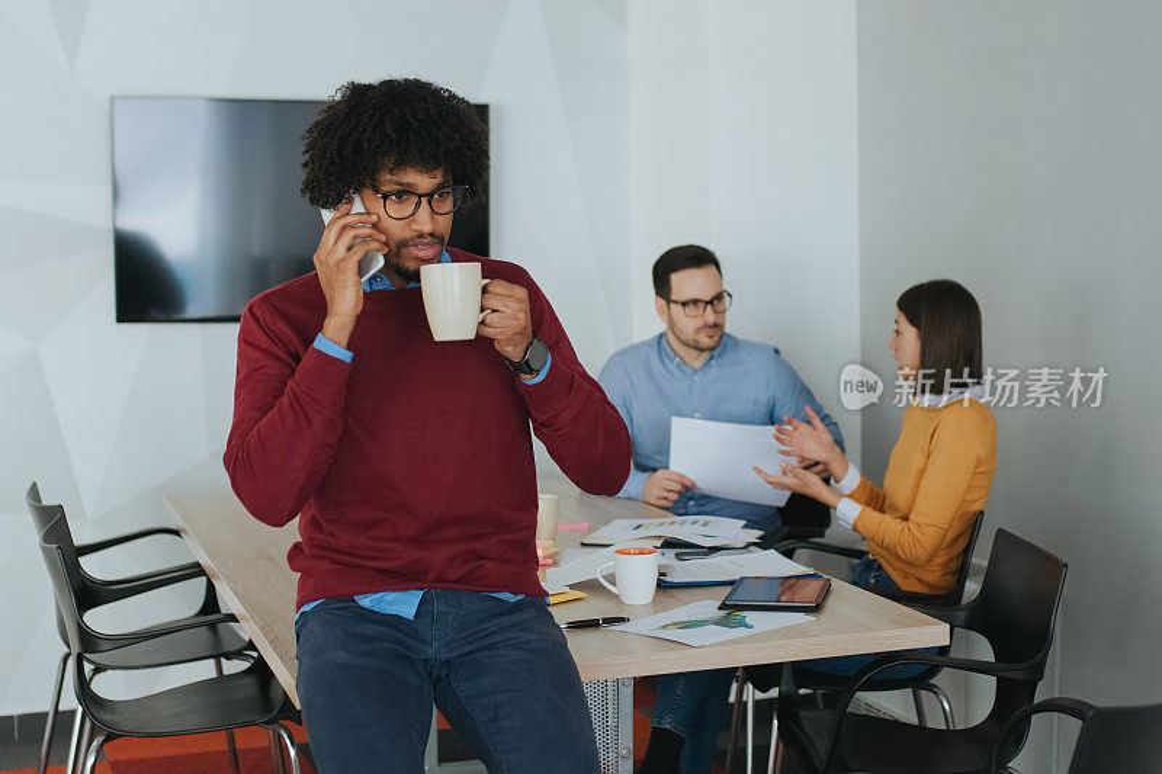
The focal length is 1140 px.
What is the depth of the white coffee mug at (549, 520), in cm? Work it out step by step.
Edge pixels: (549, 494), (546, 540)
Physical size ≈ 9.0 cm
Size in pixels = sqrt((549 - 546)^2 + (540 - 494)^2) = 46 px
Distance from the camera = focal length * physical size / size in pixels = 1140 * 9.0 / 46 = 223.0 cm
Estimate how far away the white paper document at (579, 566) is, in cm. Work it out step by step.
Edge pixels: (545, 575), (612, 555)
Physical size ≈ 12.9 cm
Size in pixels = sqrt((612 - 545)^2 + (575 - 555)^2) = 70 px
Distance from the camera = focal length * physical size / size in pixels = 1140 * 12.9 / 70 = 210.1 cm
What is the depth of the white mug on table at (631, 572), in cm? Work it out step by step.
Edge pixels: (596, 575), (658, 575)
Physical size ≈ 10.2 cm
Size in pixels = 658 - 596 = 62 px
Distance from the camera = focal length * physical size / size in pixels = 1140 * 10.2 / 62 = 187.5 cm
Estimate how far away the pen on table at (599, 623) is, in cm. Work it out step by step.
Edge pixels: (560, 625), (629, 620)
Physical size ≈ 10.5 cm
Size in pixels = sqrt((629 - 560)^2 + (625 - 620)^2) = 69 px
Distance from the camera = focal length * physical size / size in pixels = 1140 * 10.5 / 69 = 173.5 cm
